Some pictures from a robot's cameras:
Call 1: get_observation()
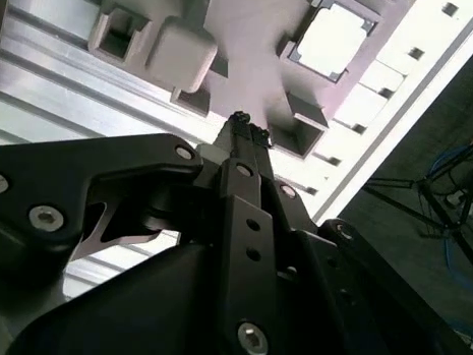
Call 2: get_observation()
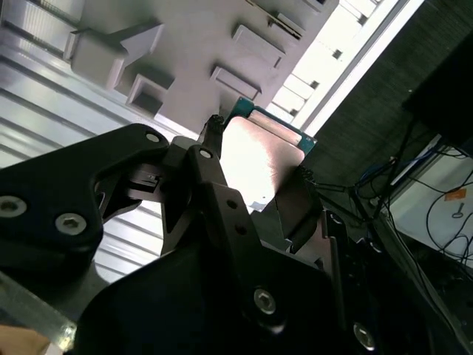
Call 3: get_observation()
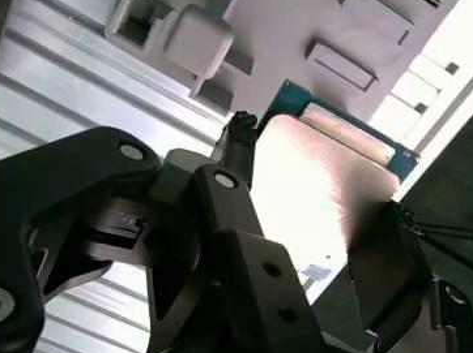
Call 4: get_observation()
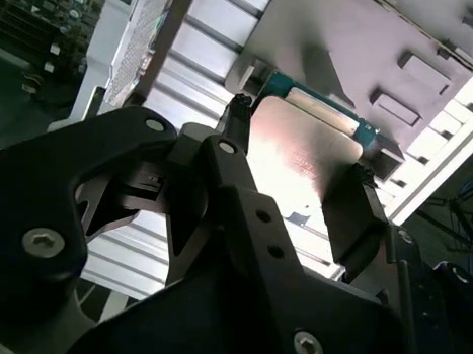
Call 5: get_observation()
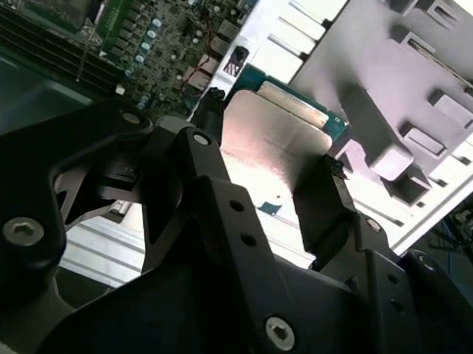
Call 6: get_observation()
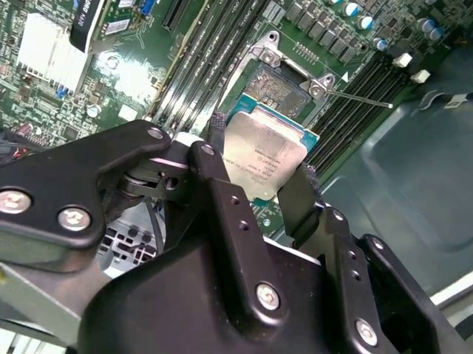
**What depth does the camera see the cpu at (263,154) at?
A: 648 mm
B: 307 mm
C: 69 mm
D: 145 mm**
D: 145 mm

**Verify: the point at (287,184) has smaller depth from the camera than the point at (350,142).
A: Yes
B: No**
A: Yes

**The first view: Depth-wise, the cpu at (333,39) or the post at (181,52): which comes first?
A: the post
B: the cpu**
A: the post

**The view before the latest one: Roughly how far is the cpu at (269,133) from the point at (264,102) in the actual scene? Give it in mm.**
12 mm

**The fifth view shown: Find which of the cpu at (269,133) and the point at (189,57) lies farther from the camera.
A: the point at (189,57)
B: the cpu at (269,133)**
A: the point at (189,57)

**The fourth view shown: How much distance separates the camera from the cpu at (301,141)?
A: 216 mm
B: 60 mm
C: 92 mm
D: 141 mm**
D: 141 mm

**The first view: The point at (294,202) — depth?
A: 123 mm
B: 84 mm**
A: 123 mm

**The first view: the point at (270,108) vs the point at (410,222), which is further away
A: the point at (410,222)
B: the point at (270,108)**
A: the point at (410,222)

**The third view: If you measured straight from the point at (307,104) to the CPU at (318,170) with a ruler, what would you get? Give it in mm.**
18 mm

